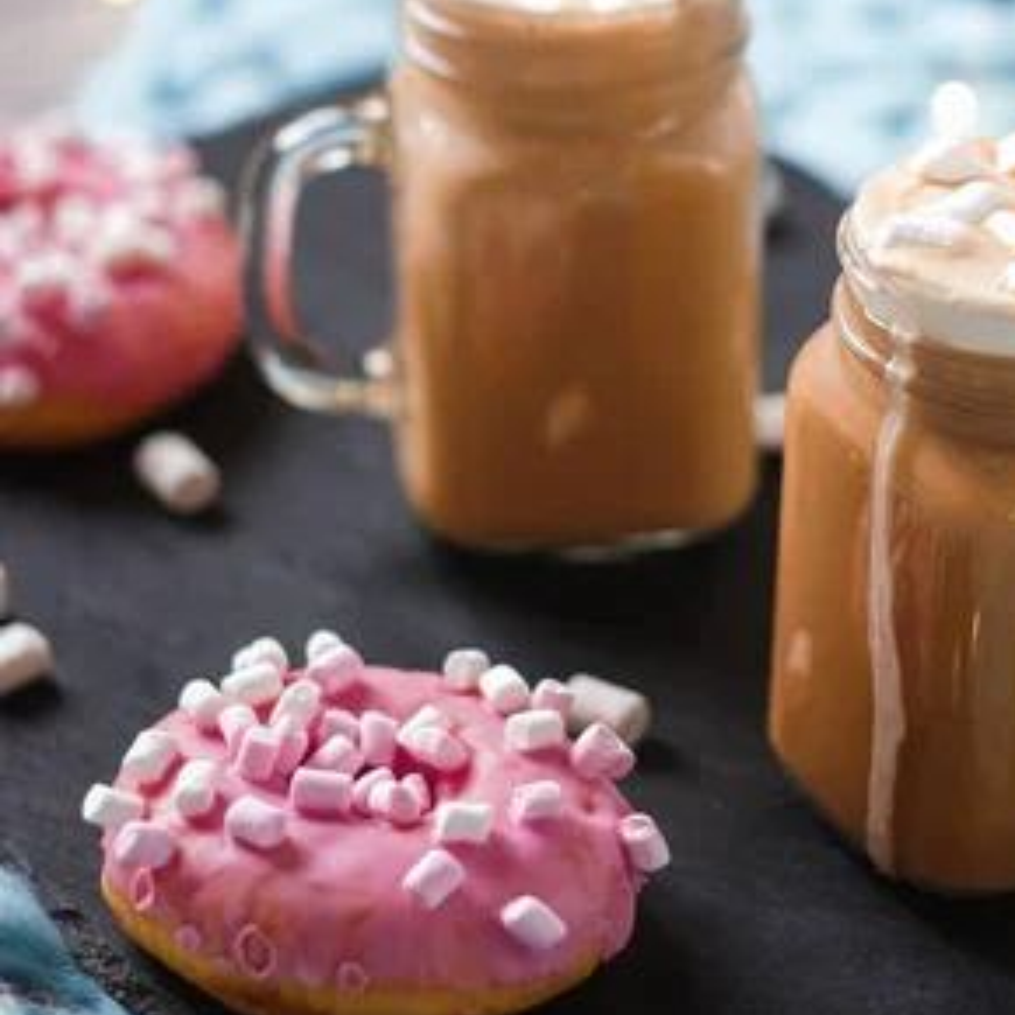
- I'm trying to tell which is farther from the camera, the glass jar handle seen at [278, 246] or the pink glazed donut seen at [372, 845]. Use a full sentence.
- From the camera's viewpoint, the farther of the glass jar handle seen at [278, 246] and the pink glazed donut seen at [372, 845] is the glass jar handle.
- Estimate the glass jar handle seen at [278, 246]'s real width, not how big it looks in the image. I need it in inches. Use a full sentence.
- The glass jar handle seen at [278, 246] is roughly 1.4in across.
- Give me the longest visible dimension of the glass jar handle seen at [278, 246]. I need it in inches. Use a full sentence.
- At full length, the glass jar handle seen at [278, 246] measures close to 2.4in.
